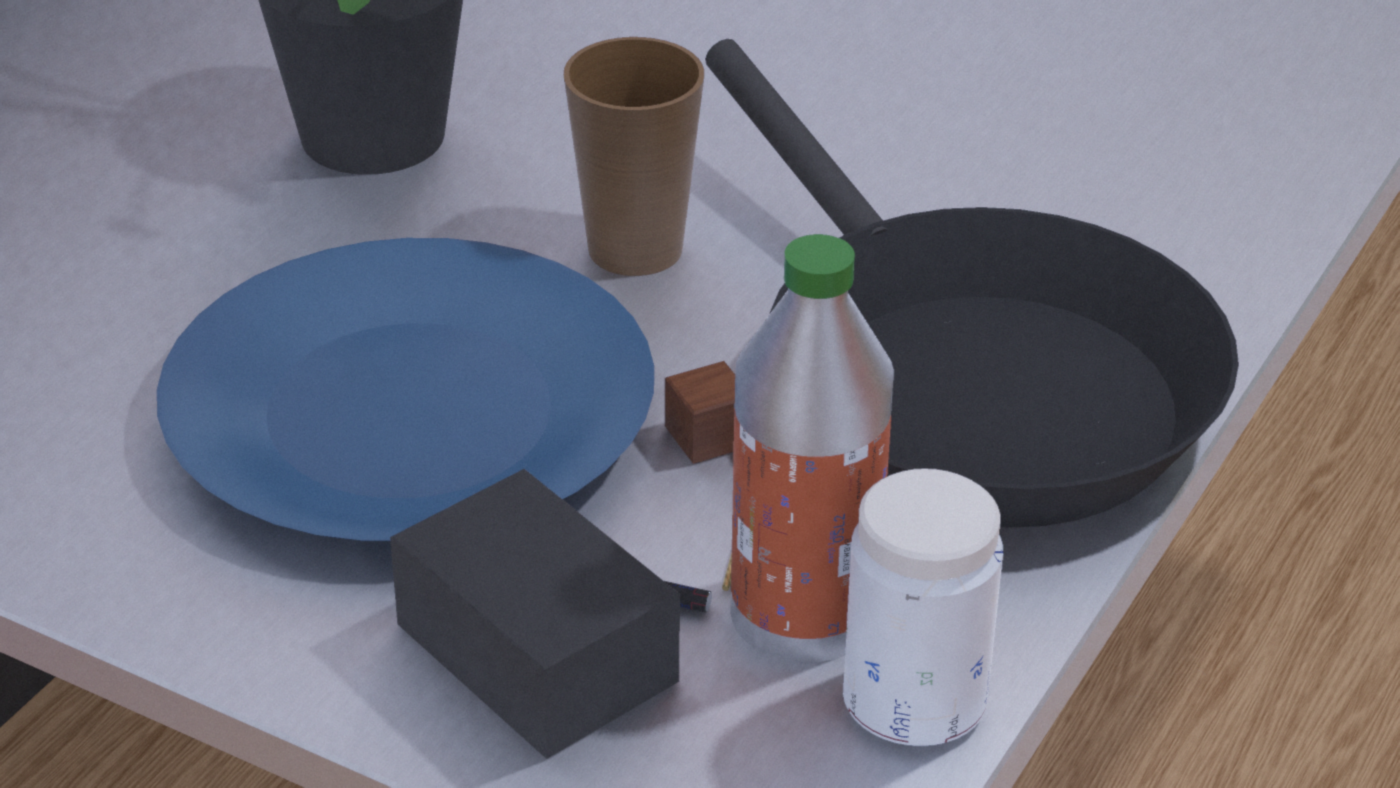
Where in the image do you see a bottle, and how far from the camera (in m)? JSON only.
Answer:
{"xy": [805, 456], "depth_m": 1.169}

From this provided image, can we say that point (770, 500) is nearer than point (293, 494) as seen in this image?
Yes

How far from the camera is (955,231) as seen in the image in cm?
146.3

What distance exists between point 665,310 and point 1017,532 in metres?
0.25

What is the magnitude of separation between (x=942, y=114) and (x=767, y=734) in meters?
0.54

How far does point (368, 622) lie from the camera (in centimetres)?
126.4

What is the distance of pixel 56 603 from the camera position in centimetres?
127.3

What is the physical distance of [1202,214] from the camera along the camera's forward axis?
154.1 cm

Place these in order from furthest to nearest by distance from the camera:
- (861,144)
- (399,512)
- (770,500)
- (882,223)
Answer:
1. (861,144)
2. (882,223)
3. (399,512)
4. (770,500)

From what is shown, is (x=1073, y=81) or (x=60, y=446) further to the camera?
(x=1073, y=81)

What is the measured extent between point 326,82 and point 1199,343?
0.51 metres

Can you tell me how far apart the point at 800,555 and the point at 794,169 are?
348mm

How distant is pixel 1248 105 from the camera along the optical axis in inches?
64.39

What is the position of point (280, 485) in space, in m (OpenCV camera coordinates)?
(-0.208, 0.045, 1.328)

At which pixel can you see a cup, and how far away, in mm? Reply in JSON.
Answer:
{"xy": [634, 148], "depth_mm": 1426}

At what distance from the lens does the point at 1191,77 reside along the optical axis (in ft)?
5.45

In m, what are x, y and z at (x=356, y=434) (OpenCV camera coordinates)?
(-0.175, 0.021, 1.369)

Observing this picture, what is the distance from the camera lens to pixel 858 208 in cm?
145.9

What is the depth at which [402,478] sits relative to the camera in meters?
1.34
